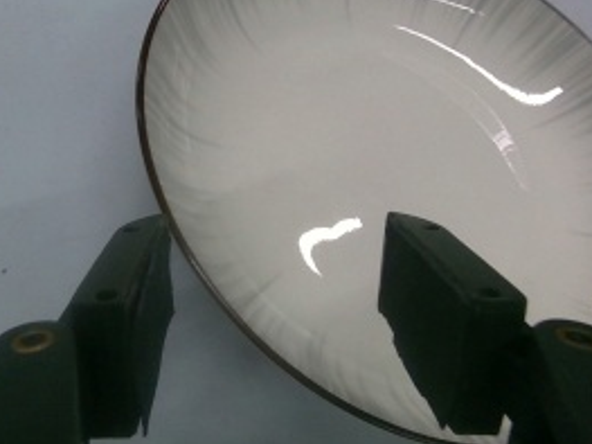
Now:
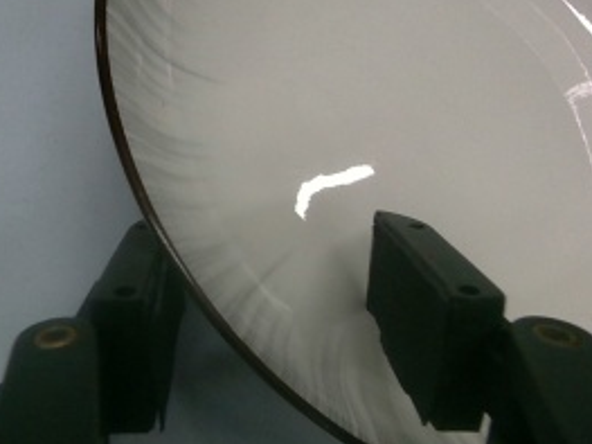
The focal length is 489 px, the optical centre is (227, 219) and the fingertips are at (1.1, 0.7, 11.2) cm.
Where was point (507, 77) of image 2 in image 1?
[449, 136]
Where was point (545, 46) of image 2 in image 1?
[477, 112]
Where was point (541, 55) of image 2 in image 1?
[474, 118]
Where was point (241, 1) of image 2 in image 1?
[238, 88]
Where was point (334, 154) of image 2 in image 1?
[319, 199]
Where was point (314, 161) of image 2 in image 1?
[303, 203]
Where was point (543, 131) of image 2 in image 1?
[480, 176]
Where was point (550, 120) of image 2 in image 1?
[487, 167]
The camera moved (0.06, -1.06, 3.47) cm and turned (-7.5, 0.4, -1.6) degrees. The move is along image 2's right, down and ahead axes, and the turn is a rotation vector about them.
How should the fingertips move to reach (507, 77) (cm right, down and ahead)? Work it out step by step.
In image 1: (449, 136)
Lens distortion: small
Corrected for the turn = (449, 136) rotated by (7.5, -0.4, 1.6) degrees = (455, 75)
Disparity in x = 455 − 507 = -52 px
Pixels from centre = 455 − 227 = 228 px
Depth = (focal length × move right − pixels from centre × move ahead) / disparity = (489 × 0.06 − 228 × 3.47) / (-52) = (29.34 − 791.16) / (-52) = -761.82 / (-52) = 14.7 cm
Right of the camera = (x − centre x) × depth / focal length = (507 − 227) × 14.7 / 489 = 8.4 cm
Down from the camera = (y − centre y) × depth / focal length = (77 − 219) × 14.7 / 489 = -4.3 cm
From the fingertips = (right, down, depth) − fingertips = (8.4, -4.3, 14.7) − (1.1, 0.7, 11.2) = (7.3, -5.0, 3.5) cm
Is that point where the fingertips would close? no
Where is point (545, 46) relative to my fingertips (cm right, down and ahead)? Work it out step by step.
In image 1: (477, 112)
Lens distortion: small
Corrected for the turn = (477, 112) rotated by (7.5, -0.4, 1.6) degrees = (486, 50)
Disparity in x = 486 − 545 = -59 px
Pixels from centre = 486 − 227 = 259 px
Depth = (focal length × move right − pixels from centre × move ahead) / disparity = (489 × 0.06 − 259 × 3.47) / (-59) = (29.34 − 898.73) / (-59) = -869.39 / (-59) = 14.7 cm
Right of the camera ≈ 9.7 cm
Down from the camera ≈ -5.3 cm
From the fingertips = (right, down, depth) − fingertips = (9.7, -5.3, 14.7) − (1.1, 0.7, 11.2) = (8.6, -6.0, 3.5) cm
Is that point where the fingertips would close? no
